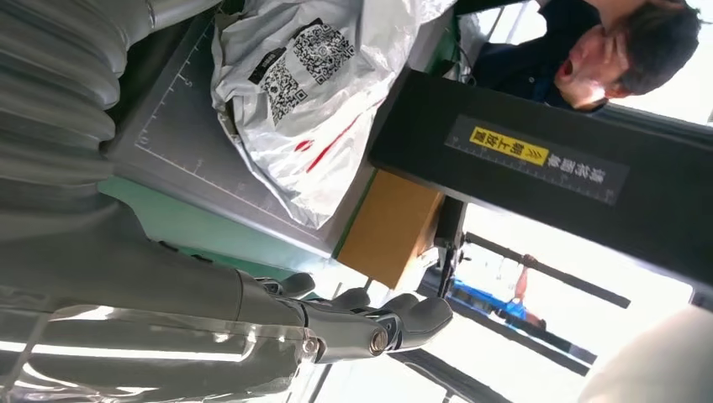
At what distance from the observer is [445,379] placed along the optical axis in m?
2.563

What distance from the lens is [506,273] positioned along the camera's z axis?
269.7 cm

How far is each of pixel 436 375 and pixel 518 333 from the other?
65.2 centimetres

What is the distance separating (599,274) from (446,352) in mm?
1206

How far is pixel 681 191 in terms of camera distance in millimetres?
381

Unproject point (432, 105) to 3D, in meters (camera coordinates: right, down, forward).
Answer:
(0.105, -0.137, 0.490)

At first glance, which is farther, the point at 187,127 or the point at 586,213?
the point at 586,213

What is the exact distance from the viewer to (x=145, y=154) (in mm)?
220

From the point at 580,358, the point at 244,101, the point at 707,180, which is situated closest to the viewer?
the point at 244,101

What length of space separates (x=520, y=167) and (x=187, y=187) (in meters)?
0.369

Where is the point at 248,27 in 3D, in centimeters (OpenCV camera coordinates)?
(-6.1, -10.2, 20.5)

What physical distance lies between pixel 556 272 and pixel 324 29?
2.850m

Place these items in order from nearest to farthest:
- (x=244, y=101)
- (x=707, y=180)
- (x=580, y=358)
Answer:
(x=244, y=101), (x=707, y=180), (x=580, y=358)

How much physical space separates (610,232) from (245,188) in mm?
385

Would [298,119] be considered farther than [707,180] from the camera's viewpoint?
No

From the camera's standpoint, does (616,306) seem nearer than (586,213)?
No

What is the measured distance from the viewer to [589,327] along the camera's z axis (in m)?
2.438

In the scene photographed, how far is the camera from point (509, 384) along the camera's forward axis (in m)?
2.482

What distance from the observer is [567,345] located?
244.2cm

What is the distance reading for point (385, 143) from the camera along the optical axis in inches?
19.71

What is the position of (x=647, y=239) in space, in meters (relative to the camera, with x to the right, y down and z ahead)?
(0.311, 0.035, 0.380)

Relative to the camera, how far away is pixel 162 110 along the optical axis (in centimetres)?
21.7

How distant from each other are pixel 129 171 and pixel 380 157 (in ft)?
1.093
